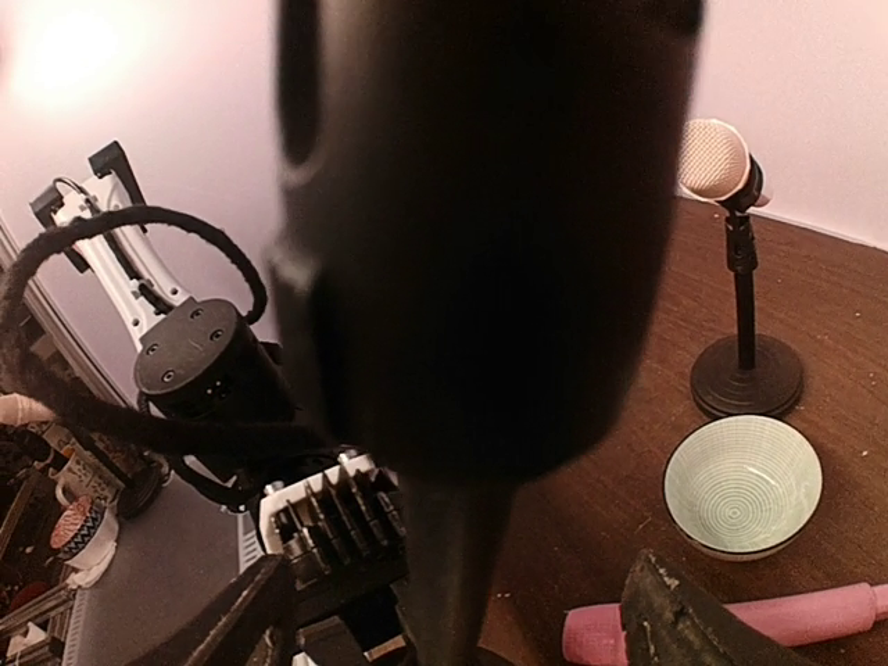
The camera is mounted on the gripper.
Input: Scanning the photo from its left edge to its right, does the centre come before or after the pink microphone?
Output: before
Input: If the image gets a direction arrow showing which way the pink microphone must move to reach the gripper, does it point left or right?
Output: left
